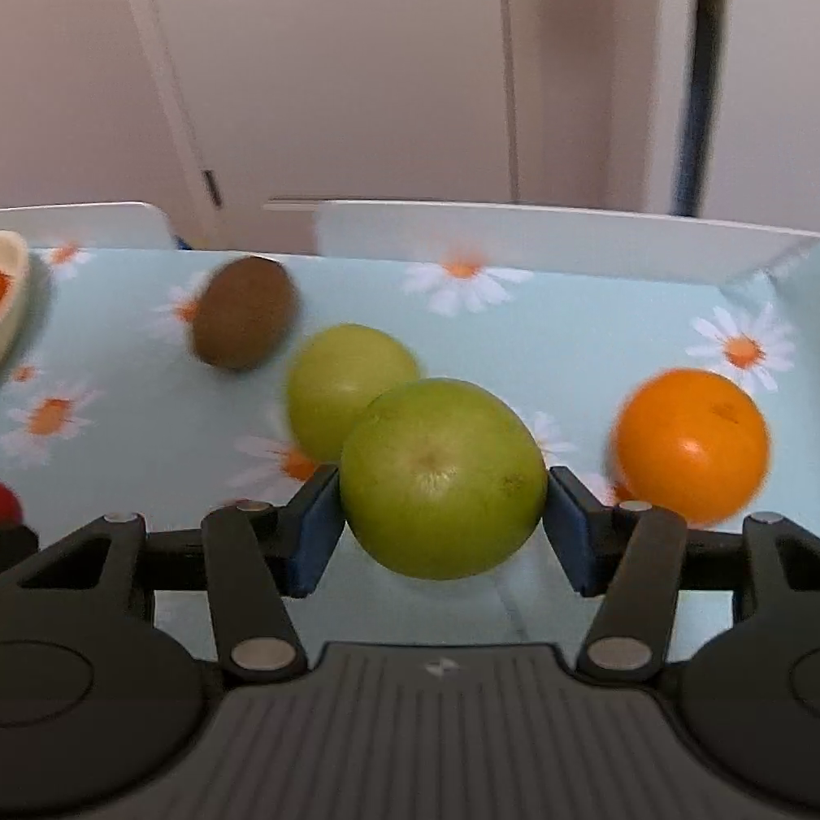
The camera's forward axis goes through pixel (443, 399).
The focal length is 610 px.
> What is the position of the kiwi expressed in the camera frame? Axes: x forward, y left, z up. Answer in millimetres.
277, 90, 19
